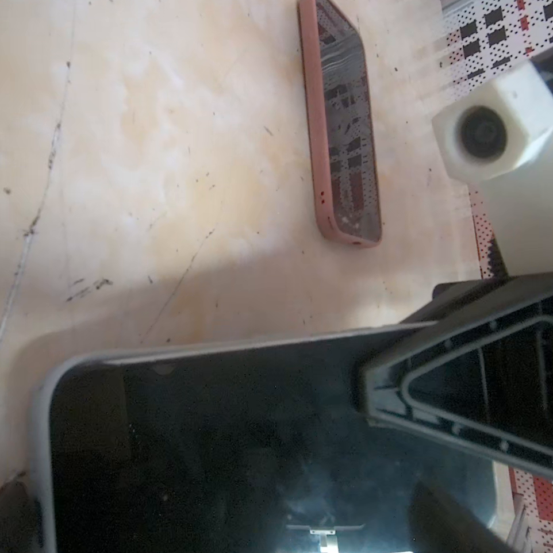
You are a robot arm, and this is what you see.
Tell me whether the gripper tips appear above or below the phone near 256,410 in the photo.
below

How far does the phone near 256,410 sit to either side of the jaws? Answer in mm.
12 mm right

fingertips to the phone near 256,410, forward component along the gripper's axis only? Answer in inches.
approx. 1.1 in

